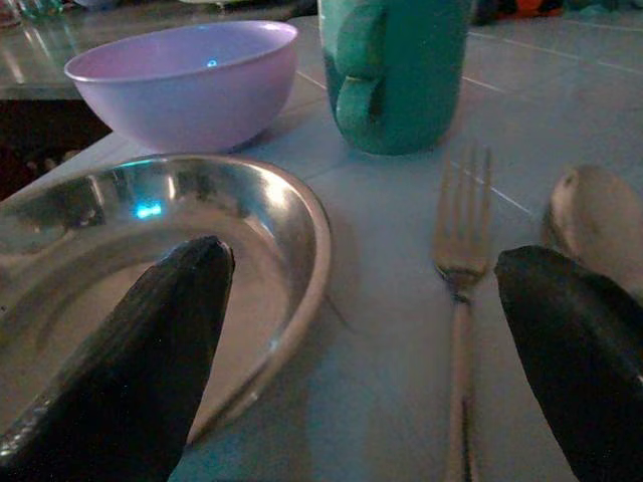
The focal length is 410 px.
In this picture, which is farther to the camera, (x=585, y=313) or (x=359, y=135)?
(x=359, y=135)

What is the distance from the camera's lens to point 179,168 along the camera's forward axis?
0.195m

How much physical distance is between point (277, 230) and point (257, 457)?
0.087 m

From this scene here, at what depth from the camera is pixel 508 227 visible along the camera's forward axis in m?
0.183

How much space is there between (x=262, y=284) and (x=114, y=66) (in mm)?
223

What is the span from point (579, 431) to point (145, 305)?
0.253 feet

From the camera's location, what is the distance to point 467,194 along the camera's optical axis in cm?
20.5

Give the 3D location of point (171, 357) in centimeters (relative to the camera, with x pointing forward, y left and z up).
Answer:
(6.8, 2.5, -2.0)

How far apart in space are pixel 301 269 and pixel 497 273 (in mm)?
72

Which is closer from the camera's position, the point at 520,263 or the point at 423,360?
the point at 520,263

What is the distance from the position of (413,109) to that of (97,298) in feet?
0.562

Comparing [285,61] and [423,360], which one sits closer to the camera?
[423,360]

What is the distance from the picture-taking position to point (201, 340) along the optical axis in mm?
79

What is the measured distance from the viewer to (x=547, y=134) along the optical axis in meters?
0.255

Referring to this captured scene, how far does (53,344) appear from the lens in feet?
0.508

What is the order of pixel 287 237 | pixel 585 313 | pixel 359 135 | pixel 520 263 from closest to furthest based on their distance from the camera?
pixel 585 313 < pixel 520 263 < pixel 287 237 < pixel 359 135

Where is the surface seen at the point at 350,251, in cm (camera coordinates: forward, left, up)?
(17.9, -1.2, -0.7)

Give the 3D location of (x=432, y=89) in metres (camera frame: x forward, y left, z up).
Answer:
(0.205, -0.055, 0.073)

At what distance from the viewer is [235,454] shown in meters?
0.115

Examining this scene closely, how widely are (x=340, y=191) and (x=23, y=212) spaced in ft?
0.488

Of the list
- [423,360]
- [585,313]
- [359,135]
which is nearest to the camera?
[585,313]

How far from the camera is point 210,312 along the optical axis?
8.5 cm

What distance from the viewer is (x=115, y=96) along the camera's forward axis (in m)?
0.209
